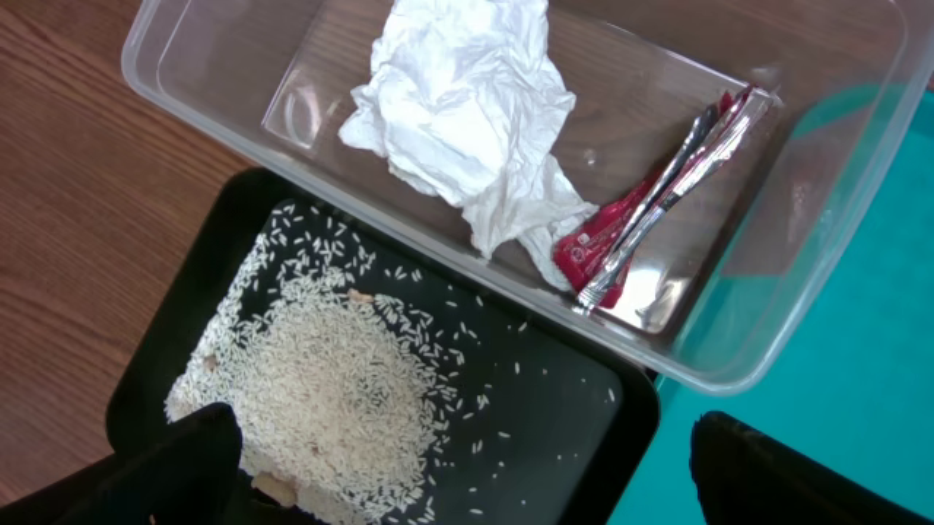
The remaining forward travel before the fingers are even with the black tray at pixel (585, 409) is 14 centimetres.
In the gripper's forward direction, the gap from the tips to the red wrapper at pixel (641, 219) measures 16 centimetres.
The forward offset of the crumpled tissue at pixel (467, 118) from the gripper's fingertips along the approach axis is 20 centimetres.
Moving straight along its axis, the tool tip reaches the level of the rice grains at pixel (336, 381) after 16 centimetres.
The side-to-side move that centers the gripper on the red wrapper at pixel (641, 219) is 9 centimetres right.
